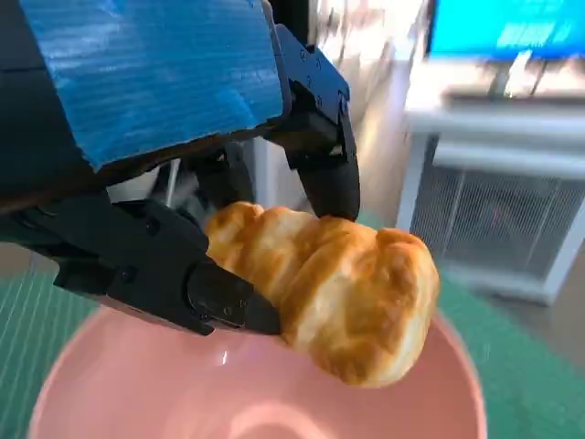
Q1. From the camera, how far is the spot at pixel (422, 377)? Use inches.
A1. It's about 7.3 inches away.

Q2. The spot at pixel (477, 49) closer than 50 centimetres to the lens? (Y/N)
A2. N

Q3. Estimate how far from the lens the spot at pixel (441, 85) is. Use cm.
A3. Roughly 99.1 centimetres.

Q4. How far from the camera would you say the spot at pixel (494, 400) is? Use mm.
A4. Close to 261 millimetres.

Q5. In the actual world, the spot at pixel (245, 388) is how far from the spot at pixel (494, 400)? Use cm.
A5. Estimated: 18.2 centimetres.

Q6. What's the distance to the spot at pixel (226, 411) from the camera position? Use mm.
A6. Looks like 236 millimetres.

